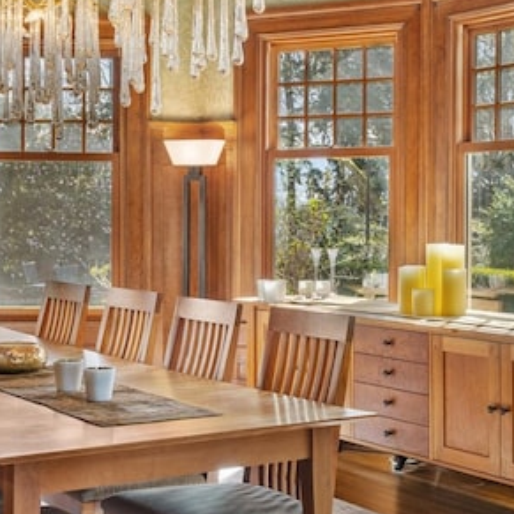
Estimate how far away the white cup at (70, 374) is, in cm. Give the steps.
Edges: (68, 358), (68, 394)
Actual size ≈ 10.9 cm
Size in pixels = 394 - 358 = 36 px
Focal length ≈ 1090 px
Distance from the camera = focal length × actual size / size in pixels = 1090 × 10.9 / 36 = 330.0 cm
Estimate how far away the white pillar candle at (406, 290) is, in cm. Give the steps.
Edges: (411, 264), (410, 315)
Actual size ≈ 24.5 cm
Size in pixels = √((411 - 410)² + (315 - 264)²) = 51 px
Distance from the camera = focal length × actual size / size in pixels = 1090 × 24.5 / 51 = 523.6 cm
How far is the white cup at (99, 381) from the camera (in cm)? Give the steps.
Edges: (99, 365), (99, 402)
Actual size ≈ 10.7 cm
Size in pixels = 402 - 365 = 37 px
Distance from the camera = focal length × actual size / size in pixels = 1090 × 10.7 / 37 = 315.2 cm
